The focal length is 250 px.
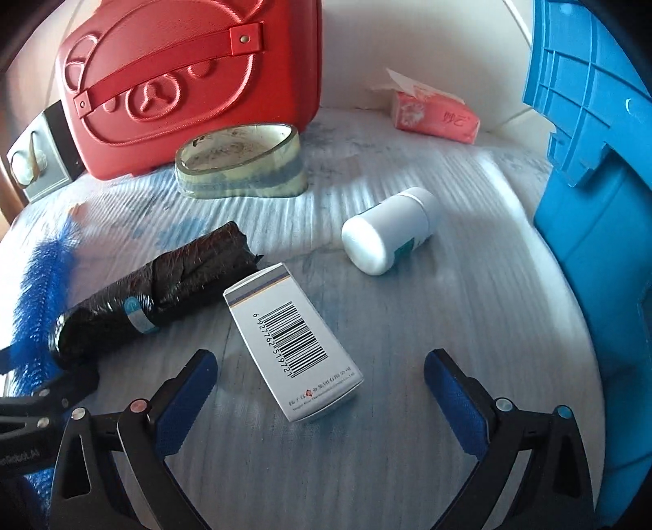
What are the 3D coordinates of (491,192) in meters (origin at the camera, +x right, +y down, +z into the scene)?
(0.168, -0.084, 0.196)

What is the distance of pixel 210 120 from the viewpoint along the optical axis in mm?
173

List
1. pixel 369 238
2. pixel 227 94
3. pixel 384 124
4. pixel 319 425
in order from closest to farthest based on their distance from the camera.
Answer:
pixel 319 425, pixel 369 238, pixel 227 94, pixel 384 124

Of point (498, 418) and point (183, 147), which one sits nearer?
point (498, 418)

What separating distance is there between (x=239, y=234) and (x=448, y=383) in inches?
4.59

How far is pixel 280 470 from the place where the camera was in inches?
3.16

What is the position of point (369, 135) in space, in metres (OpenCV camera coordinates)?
(0.057, -0.167, 0.255)

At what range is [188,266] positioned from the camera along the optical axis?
0.113 metres

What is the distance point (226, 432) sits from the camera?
3.50 inches

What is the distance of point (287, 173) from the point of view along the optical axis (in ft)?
0.543

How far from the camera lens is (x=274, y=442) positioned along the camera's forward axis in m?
0.088

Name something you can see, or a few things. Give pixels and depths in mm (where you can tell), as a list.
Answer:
- black roll [155, 294]: 104 mm
- white pill bottle [387, 232]: 119 mm
- blue crate [591, 204]
- pink tissue pack [432, 114]: 243 mm
- white medicine box [294, 347]: 84 mm

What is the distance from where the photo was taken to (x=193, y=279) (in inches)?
4.44

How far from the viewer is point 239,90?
15.5 cm

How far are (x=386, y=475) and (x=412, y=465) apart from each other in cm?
1.2

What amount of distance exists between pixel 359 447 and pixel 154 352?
0.112 meters

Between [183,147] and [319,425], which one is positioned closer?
[319,425]

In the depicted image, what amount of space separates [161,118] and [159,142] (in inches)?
1.03
